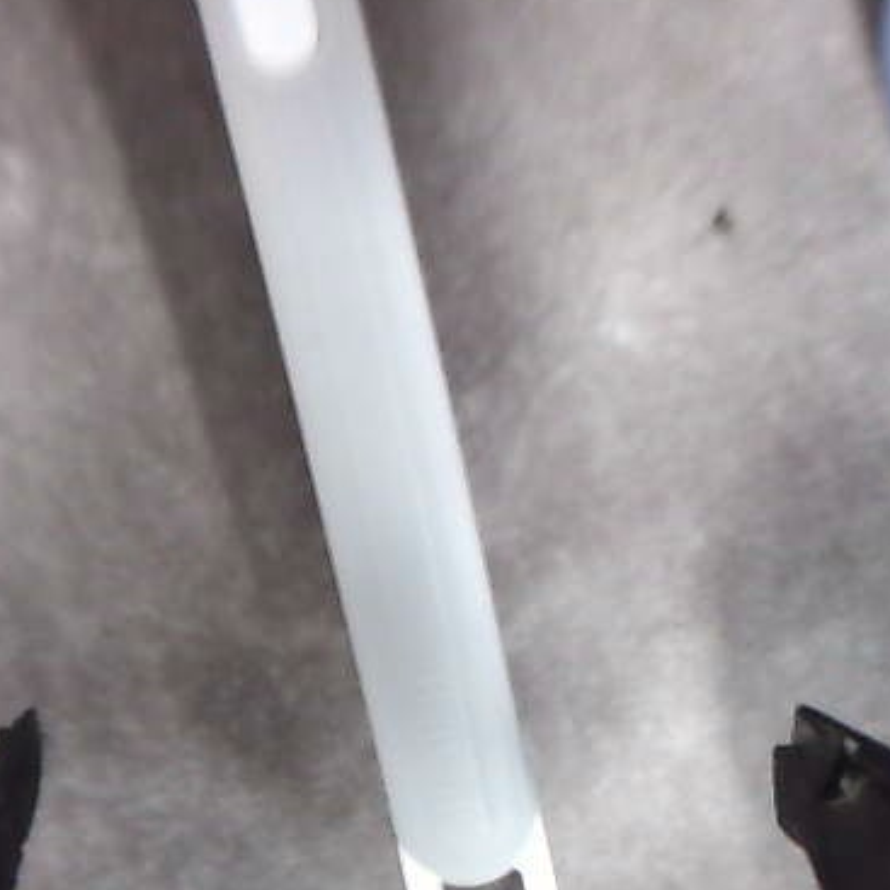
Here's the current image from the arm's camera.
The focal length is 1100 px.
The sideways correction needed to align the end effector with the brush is 0.6 cm to the left.
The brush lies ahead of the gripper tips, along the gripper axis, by 1.3 cm.
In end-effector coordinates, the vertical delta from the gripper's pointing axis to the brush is 3.6 cm up.
